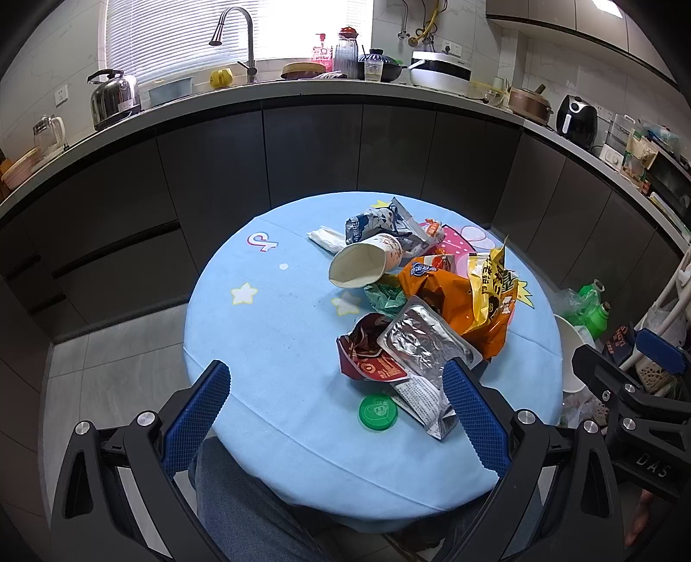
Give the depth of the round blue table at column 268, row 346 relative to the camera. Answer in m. approximately 0.289 meters
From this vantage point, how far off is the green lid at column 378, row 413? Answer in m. approximately 0.233 meters
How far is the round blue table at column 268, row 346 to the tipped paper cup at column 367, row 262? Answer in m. approximately 0.146 meters
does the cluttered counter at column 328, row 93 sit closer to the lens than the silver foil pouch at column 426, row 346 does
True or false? false
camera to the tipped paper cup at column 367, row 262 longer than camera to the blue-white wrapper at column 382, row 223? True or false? false
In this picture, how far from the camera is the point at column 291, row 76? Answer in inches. approximately 31.8 inches
